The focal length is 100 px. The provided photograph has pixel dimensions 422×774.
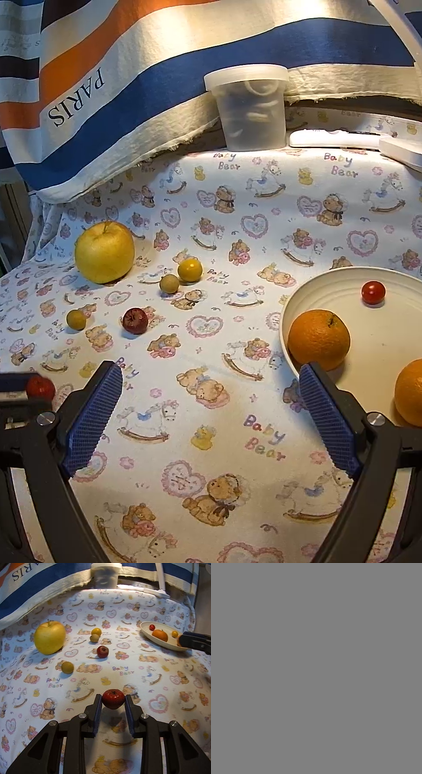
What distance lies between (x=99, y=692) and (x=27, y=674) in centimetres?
17.6

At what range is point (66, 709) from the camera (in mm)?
130

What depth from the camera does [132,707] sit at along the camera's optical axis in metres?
0.088

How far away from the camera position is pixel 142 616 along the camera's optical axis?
0.326m

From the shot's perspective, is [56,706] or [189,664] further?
[189,664]

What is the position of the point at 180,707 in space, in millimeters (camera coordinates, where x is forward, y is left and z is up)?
(122, -124, -64)

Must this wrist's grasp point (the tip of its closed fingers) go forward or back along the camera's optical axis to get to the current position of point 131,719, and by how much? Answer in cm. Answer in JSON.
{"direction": "back", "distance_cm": 5.5}

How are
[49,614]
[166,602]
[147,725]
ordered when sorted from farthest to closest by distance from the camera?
[166,602]
[49,614]
[147,725]

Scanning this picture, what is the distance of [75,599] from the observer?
24.1 centimetres

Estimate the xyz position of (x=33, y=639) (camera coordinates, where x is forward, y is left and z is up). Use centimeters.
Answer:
(27.1, 25.5, 10.2)

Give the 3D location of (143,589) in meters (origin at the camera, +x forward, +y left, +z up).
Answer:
(0.289, -0.146, 0.323)

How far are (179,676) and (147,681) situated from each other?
0.083 metres

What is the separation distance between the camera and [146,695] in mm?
144

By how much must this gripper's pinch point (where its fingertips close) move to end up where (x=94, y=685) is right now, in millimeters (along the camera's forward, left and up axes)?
(33, 26, 11)

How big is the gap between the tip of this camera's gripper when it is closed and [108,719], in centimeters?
3.1

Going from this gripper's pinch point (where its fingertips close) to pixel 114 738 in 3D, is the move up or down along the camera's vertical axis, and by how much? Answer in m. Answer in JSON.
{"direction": "down", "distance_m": 0.048}

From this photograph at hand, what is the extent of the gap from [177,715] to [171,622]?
416mm

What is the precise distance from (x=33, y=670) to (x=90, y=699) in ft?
0.511

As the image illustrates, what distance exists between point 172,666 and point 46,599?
0.363 meters

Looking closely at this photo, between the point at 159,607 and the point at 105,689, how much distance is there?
38.3cm

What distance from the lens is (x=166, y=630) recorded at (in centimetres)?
33.2

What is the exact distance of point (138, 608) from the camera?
30.2 centimetres

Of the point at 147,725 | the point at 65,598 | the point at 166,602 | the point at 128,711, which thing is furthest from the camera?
the point at 166,602

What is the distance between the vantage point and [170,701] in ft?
0.433

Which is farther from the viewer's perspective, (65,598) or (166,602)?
(166,602)

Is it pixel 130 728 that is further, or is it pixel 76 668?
pixel 76 668

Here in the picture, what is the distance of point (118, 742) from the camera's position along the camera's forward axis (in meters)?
0.097
